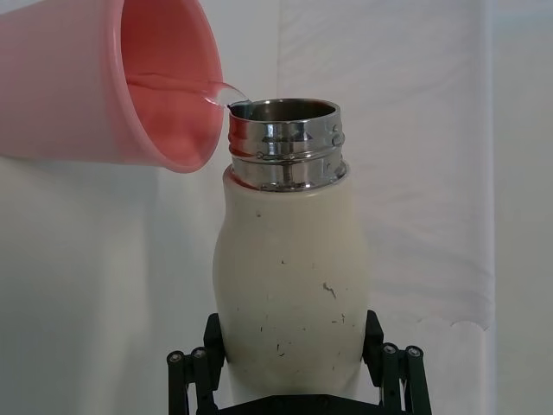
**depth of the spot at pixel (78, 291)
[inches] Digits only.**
7

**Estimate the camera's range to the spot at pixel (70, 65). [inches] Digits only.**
4

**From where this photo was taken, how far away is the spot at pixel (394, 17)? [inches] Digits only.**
19

